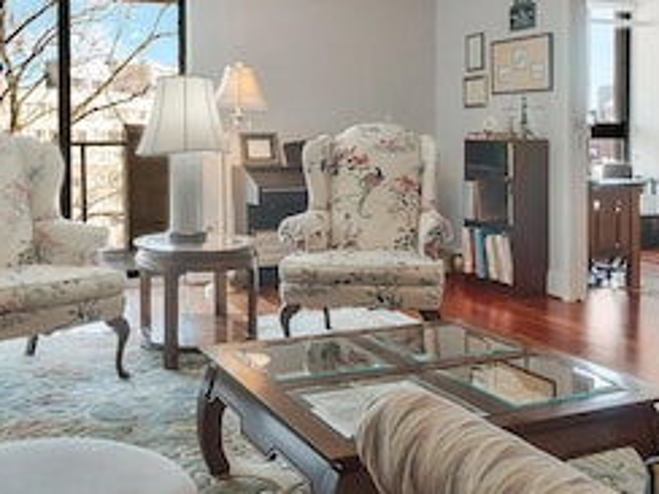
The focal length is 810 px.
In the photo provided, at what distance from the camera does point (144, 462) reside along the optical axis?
1625mm

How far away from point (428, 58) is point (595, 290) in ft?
7.13

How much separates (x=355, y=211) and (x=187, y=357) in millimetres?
1156

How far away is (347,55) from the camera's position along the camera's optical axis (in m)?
5.97

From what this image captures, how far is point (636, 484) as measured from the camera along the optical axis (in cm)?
249

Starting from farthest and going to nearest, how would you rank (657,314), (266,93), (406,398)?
(266,93) → (657,314) → (406,398)

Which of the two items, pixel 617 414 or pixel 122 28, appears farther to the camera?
pixel 122 28

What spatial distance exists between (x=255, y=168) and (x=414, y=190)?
1501 mm

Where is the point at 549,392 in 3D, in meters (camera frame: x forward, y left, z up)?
(2.11, -0.55, -0.36)

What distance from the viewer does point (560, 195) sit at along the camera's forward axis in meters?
5.06

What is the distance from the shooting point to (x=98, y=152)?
18.1 feet

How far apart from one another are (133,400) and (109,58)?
301 centimetres

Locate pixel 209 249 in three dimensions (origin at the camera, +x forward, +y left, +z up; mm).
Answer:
(3650, 535, 4)

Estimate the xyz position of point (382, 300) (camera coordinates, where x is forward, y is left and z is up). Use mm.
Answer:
(3828, -243, -232)

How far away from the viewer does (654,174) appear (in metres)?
7.76

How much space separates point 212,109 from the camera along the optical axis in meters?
3.70

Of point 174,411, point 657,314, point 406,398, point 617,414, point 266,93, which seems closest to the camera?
point 406,398

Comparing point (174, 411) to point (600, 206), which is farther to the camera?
point (600, 206)

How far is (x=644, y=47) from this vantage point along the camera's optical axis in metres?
7.73

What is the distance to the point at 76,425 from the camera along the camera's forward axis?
9.72ft

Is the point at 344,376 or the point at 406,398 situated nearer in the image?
the point at 406,398

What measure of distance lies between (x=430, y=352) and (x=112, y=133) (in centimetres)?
364

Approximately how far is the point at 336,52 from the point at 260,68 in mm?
606
